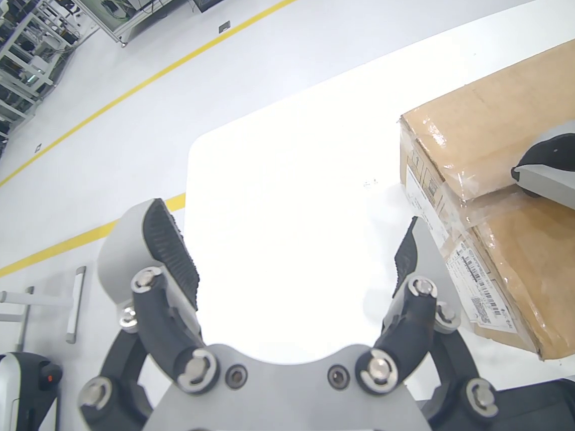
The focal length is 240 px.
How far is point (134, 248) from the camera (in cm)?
8.4
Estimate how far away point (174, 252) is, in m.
0.101
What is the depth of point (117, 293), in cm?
8.4
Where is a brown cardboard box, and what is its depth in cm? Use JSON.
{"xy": [534, 268], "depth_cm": 16.6}
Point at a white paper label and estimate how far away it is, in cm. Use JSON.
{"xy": [483, 304], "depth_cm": 22.1}
